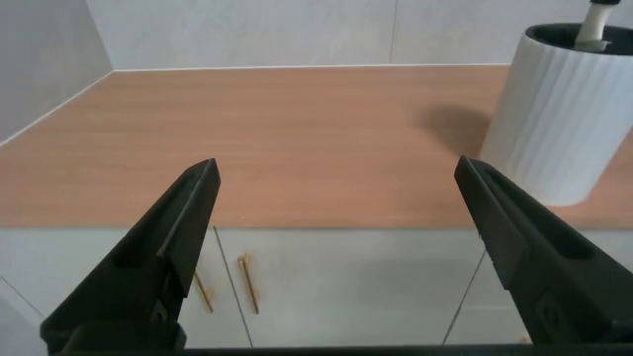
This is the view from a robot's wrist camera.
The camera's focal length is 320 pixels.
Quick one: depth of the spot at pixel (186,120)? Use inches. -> 25.7 in
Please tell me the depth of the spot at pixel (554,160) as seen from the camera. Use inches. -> 15.3 in
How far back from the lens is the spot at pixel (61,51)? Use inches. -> 29.2 in
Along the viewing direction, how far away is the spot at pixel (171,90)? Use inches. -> 30.8 in
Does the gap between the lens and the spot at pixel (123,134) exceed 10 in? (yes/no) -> Yes
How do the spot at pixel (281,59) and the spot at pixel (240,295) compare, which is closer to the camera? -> The spot at pixel (240,295)
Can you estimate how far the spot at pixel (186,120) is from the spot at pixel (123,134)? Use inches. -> 4.7 in
